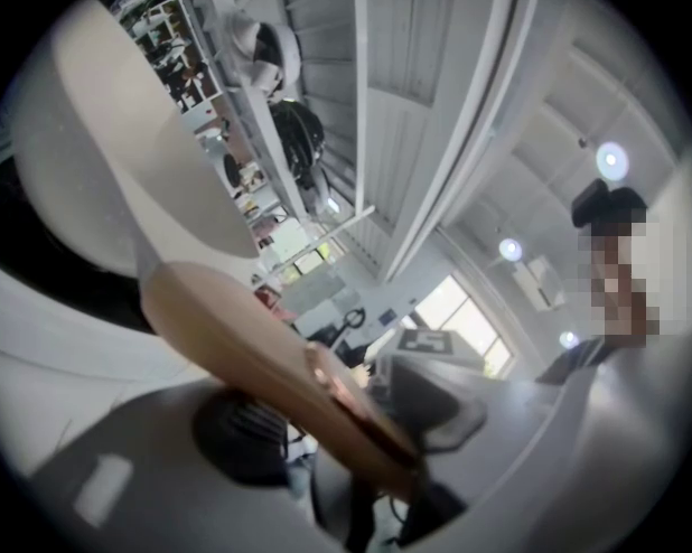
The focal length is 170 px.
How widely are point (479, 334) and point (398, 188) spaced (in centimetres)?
475.9

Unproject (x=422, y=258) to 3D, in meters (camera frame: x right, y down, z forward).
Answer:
(2.170, -0.524, 4.527)

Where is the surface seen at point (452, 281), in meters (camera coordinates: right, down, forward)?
(3.178, 0.148, 4.544)

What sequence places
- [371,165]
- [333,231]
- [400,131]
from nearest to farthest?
1. [333,231]
2. [400,131]
3. [371,165]

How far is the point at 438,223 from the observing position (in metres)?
4.456

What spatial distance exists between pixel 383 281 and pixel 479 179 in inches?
123.35

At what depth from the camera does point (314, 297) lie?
12.657 ft

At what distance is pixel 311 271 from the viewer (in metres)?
4.091

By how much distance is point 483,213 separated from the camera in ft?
12.118

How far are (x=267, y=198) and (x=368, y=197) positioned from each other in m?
4.031

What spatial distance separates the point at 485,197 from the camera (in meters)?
3.382

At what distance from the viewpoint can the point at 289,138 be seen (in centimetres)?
54.0

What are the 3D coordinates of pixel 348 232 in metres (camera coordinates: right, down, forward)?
(0.082, -1.261, 4.700)

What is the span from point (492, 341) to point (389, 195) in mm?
5202

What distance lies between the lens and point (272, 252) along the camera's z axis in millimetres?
4781

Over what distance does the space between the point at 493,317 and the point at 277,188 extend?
233.87 inches

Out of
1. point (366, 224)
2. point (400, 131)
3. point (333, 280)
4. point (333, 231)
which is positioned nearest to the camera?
point (333, 231)

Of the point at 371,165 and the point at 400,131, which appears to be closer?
the point at 400,131

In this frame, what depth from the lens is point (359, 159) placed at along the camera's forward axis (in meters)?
0.784

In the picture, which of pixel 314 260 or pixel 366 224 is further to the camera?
pixel 314 260

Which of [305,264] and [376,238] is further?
[305,264]

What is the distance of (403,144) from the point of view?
4.966 feet

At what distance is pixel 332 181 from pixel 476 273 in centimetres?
465.1
